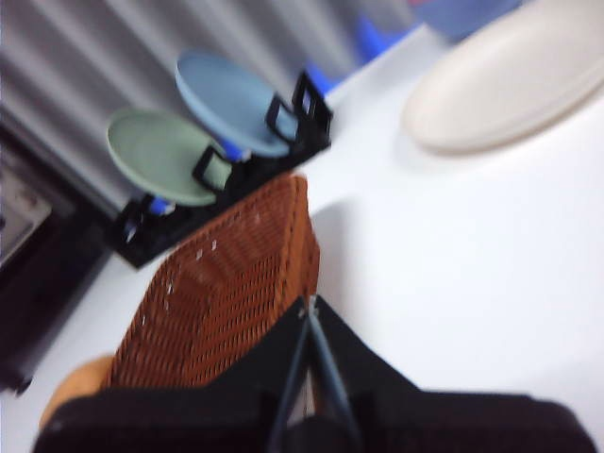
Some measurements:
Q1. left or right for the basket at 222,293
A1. left

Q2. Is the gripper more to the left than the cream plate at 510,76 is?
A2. yes

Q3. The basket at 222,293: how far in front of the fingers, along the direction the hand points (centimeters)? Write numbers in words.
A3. twenty-nine centimetres

